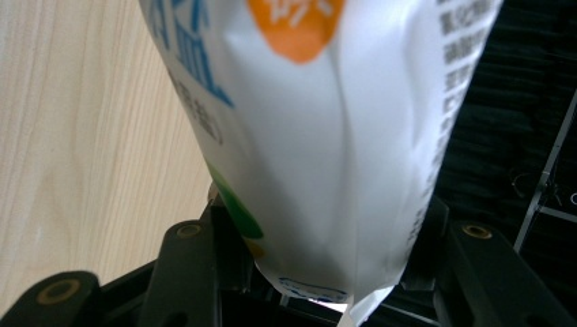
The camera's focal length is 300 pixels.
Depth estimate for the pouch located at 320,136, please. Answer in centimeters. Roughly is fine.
It's roughly 5 centimeters from the lens.
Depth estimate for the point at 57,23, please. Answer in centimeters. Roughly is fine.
It's roughly 15 centimeters from the lens.
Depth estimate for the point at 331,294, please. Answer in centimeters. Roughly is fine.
It's roughly 8 centimeters from the lens.
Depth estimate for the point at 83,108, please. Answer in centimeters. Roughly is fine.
It's roughly 18 centimeters from the lens.
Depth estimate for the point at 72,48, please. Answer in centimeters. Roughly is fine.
It's roughly 16 centimeters from the lens.
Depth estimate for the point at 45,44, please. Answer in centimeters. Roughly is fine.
It's roughly 15 centimeters from the lens.
